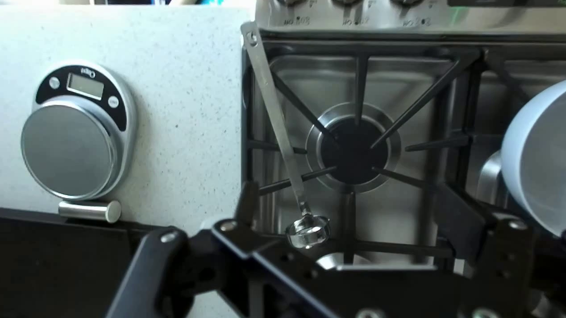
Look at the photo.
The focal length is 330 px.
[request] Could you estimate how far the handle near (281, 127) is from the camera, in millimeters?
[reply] The distance from the camera to the handle near (281, 127) is 401 millimeters.
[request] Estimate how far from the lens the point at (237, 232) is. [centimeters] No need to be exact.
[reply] The point at (237, 232) has a depth from the camera of 11 centimeters.
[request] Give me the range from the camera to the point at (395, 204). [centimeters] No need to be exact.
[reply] The point at (395, 204) lies at roughly 45 centimeters from the camera.
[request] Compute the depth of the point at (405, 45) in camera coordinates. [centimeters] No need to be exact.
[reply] From the lens, the point at (405, 45) is about 39 centimeters away.
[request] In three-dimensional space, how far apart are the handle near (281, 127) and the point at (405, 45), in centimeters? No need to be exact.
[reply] The distance separating the handle near (281, 127) and the point at (405, 45) is roughly 18 centimeters.
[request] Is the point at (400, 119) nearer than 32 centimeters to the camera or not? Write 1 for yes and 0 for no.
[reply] 0
